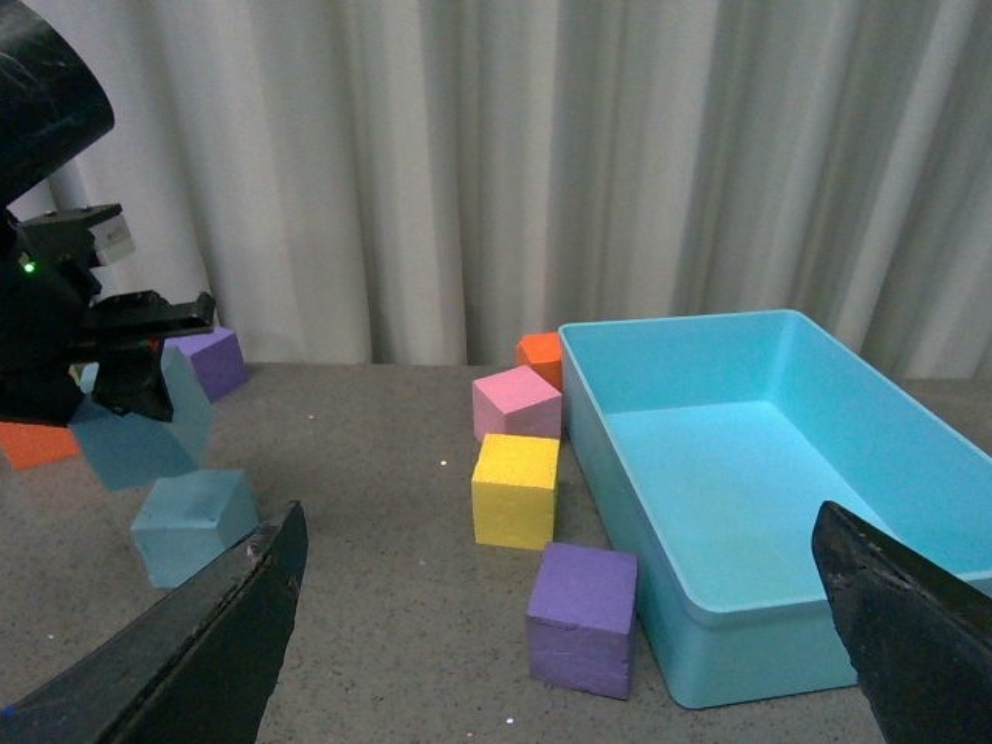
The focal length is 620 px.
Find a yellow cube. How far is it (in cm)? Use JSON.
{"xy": [515, 479], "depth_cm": 43.8}
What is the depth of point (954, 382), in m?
0.664
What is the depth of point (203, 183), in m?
0.643
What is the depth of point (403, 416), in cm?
62.2
